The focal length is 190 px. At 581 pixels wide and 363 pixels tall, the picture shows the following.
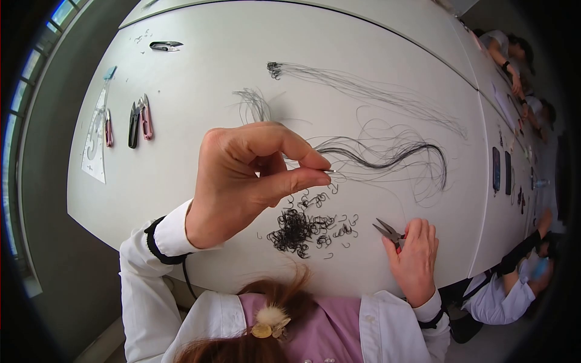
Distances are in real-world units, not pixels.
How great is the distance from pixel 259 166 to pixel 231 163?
41mm

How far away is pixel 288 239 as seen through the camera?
0.853 feet

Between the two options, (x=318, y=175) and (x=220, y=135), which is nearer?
(x=220, y=135)

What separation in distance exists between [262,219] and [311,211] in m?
0.07

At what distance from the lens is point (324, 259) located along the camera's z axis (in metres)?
0.27

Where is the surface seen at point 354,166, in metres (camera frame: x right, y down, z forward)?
(0.102, -0.018, 0.273)

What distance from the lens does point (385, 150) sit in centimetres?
27.6

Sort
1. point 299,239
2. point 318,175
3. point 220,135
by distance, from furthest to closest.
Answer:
point 299,239 → point 318,175 → point 220,135

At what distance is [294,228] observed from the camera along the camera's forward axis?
26.2 cm

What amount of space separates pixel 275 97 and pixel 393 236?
28.9cm

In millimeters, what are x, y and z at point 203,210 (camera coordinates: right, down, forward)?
(-57, 22, 116)

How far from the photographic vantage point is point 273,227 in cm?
26.1

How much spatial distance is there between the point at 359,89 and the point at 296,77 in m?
0.11

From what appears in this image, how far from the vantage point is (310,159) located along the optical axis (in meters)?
0.12

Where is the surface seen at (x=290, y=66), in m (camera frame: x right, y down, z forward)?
(0.005, -0.188, 0.273)

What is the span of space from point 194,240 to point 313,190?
180 mm

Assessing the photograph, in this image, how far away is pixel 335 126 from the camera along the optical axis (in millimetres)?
274

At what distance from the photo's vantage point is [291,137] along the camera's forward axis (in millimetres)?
113

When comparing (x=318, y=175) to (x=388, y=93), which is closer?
(x=318, y=175)

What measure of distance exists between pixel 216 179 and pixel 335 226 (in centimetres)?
20.9

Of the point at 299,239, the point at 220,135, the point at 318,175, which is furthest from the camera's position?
the point at 299,239

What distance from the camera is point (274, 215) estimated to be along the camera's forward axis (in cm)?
26.1

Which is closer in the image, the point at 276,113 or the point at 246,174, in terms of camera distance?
the point at 246,174
